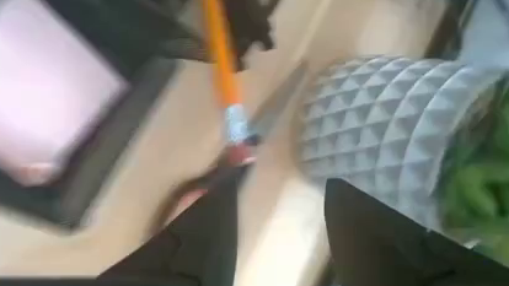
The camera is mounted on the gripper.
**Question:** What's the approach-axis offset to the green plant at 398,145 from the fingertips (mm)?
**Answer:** 140 mm

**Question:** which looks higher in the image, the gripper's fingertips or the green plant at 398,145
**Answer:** the green plant at 398,145

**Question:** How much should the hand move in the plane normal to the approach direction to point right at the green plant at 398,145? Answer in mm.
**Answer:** right by 95 mm, down by 43 mm

